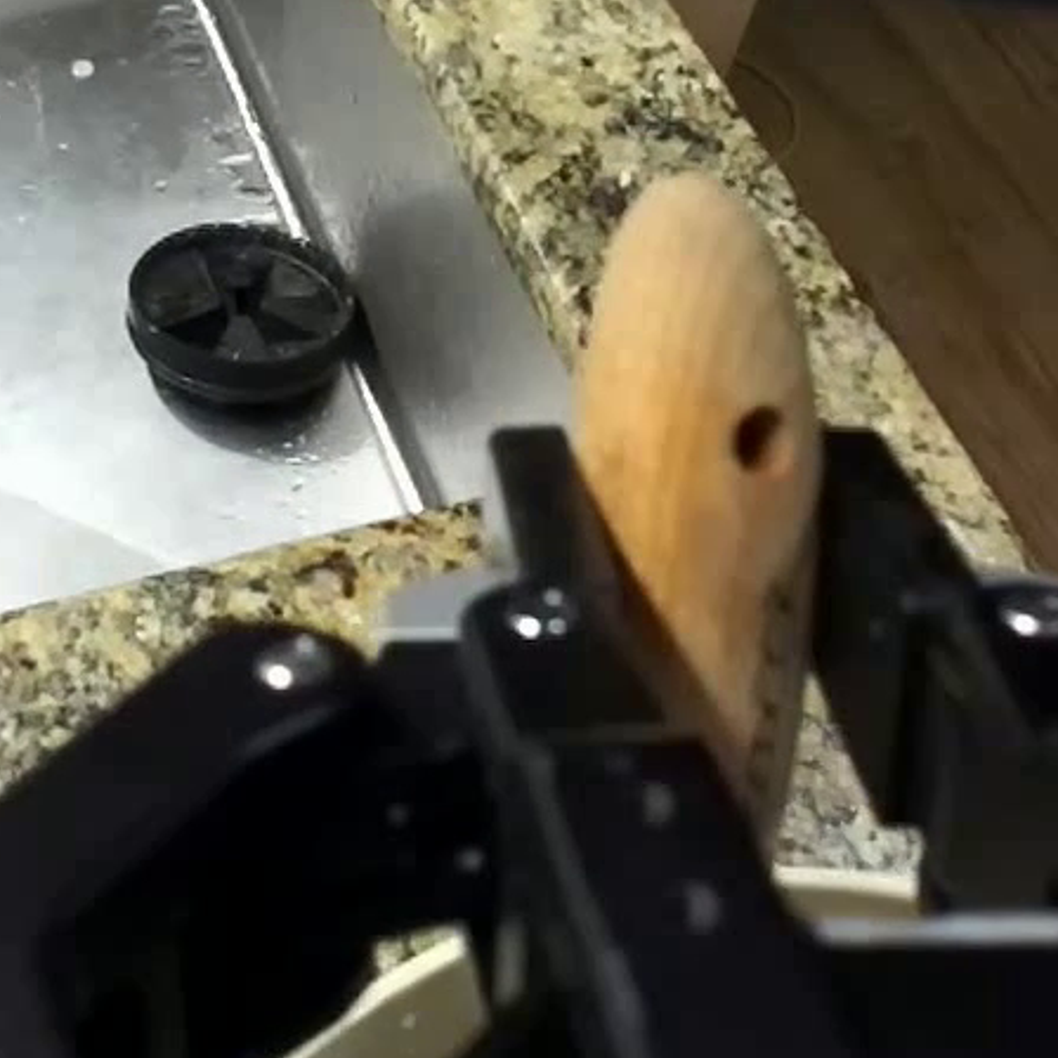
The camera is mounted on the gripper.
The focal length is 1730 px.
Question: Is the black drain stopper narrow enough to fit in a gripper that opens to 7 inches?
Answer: yes

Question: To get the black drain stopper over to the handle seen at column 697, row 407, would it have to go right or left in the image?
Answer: right

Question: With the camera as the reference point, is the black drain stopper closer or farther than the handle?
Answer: farther

